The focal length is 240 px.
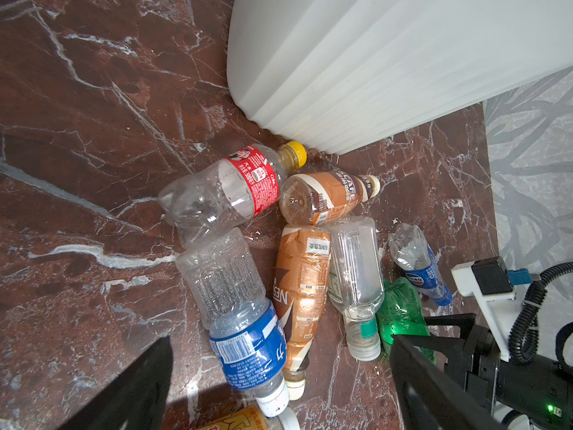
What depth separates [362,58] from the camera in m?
0.166

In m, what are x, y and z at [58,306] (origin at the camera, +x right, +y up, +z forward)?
(-0.179, -0.067, 0.185)

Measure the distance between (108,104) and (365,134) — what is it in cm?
25.6

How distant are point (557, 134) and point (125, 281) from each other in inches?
36.04

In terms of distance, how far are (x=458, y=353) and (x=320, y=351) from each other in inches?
5.77

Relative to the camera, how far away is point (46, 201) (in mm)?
189

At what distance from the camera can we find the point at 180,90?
0.255 meters

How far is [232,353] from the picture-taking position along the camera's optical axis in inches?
7.70

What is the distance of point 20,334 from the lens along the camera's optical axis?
172mm

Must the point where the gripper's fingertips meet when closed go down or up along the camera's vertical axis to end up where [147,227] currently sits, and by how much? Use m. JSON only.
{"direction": "up", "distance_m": 0.040}

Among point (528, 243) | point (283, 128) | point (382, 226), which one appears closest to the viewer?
point (283, 128)

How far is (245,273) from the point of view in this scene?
210mm

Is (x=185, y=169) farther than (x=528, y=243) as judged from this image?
No

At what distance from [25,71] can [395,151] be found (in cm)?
48.1

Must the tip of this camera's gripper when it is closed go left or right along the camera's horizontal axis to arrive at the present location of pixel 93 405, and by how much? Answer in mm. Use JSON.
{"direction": "left", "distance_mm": 47}

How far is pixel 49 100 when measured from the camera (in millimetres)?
198

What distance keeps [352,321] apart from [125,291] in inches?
9.73

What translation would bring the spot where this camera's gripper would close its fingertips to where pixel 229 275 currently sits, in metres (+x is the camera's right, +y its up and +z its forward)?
(-0.044, 0.005, 0.101)

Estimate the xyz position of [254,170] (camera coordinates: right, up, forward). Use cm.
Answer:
(-3.0, 3.8, 22.0)

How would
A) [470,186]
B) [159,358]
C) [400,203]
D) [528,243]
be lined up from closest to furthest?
[159,358] → [400,203] → [470,186] → [528,243]

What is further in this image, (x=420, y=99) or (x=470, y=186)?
(x=470, y=186)

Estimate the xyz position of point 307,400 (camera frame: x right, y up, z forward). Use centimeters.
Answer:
(2.4, -20.5, 28.6)

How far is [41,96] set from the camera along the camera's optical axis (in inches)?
7.69

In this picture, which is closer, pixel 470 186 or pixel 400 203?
pixel 400 203

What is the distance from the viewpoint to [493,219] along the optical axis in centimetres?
62.1

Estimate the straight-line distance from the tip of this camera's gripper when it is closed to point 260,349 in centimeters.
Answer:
11.9

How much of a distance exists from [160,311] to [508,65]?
0.318 metres
